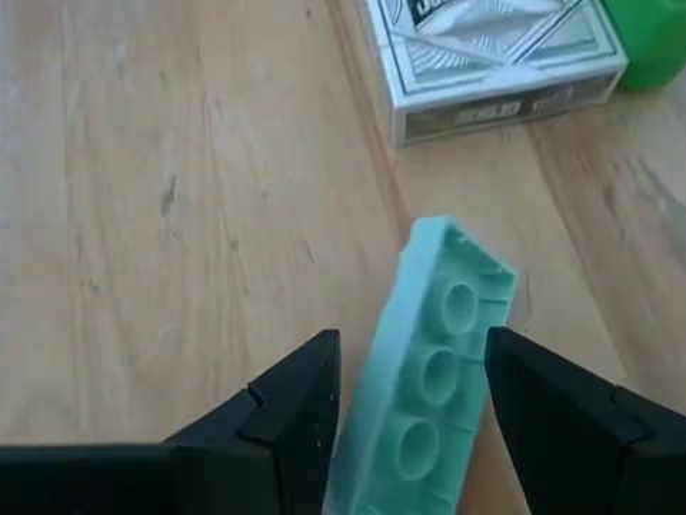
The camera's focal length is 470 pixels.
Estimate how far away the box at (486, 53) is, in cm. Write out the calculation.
True span ≈ 6.5 cm
Opposite edges: (384, 72), (613, 30)
Apparent span = sqrt((613 - 384)^2 + (72 - 30)^2) = 233 px
Distance = focal length * true span / apparent span = 470 * 6.5 / 233 = 13.1 cm
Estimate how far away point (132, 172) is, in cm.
14.4
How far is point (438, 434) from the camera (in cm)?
10.4
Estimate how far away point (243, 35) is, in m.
0.160
